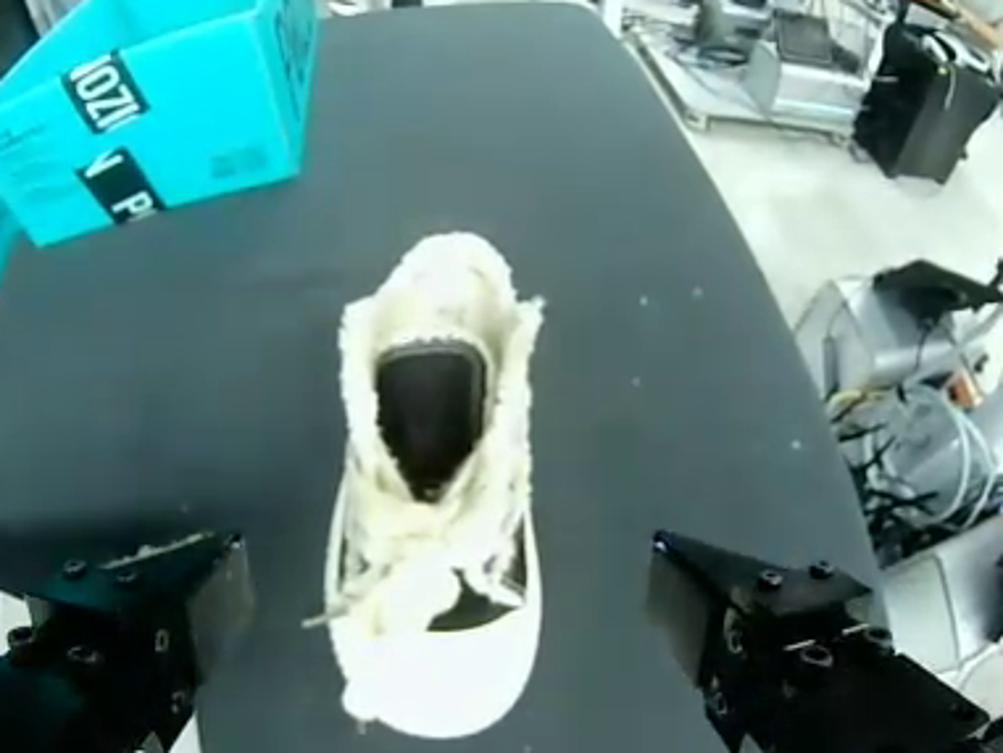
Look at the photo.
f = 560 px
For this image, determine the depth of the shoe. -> 0.194 m
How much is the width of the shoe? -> 0.073 m
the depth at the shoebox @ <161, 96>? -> 0.350 m
